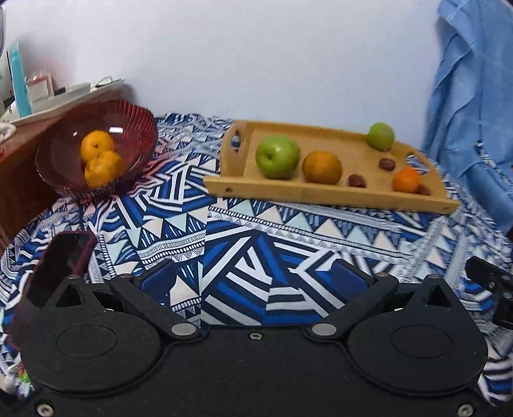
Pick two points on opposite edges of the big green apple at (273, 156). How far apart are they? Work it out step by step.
True span ≈ 5.7 cm
Edge pixels: (255, 156), (299, 158)
Span in the image = sqrt((299 - 255)^2 + (158 - 156)^2) = 44 px
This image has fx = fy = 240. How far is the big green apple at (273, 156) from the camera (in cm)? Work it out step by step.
Distance = focal length * true span / span in the image = 240 * 5.7 / 44 = 31.1 cm
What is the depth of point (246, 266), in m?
0.216
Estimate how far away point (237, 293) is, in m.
0.194
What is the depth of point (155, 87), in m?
0.590
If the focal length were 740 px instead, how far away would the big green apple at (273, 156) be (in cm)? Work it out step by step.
Distance = focal length * true span / span in the image = 740 * 5.7 / 44 = 95.9 cm
